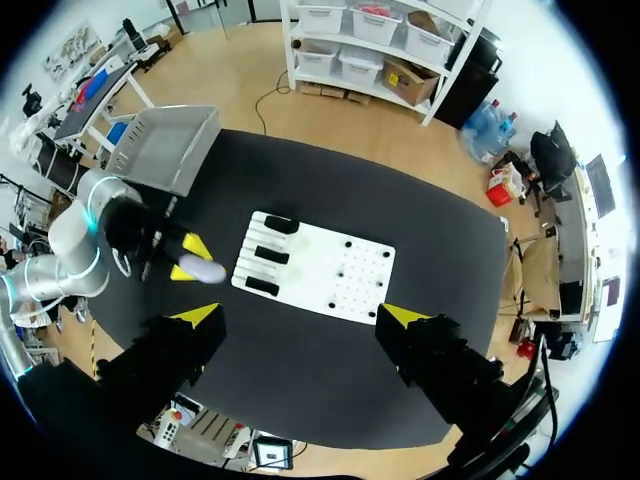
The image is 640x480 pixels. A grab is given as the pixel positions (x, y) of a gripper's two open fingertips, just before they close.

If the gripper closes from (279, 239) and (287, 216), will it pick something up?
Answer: Yes

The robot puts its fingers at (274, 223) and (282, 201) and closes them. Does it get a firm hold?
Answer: No

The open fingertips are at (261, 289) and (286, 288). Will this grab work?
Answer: No

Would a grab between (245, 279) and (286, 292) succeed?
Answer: No

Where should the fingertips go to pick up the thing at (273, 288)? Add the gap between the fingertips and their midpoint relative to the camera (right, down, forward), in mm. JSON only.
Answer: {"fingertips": [[270, 300], [277, 277]], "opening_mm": 46, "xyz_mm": [-63, 103, 380]}

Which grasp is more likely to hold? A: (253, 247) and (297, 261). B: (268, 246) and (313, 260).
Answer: A

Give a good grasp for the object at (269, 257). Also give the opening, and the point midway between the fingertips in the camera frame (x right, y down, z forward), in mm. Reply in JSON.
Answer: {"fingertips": [[259, 240], [290, 273]], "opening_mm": 87, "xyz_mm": [-63, 44, 396]}

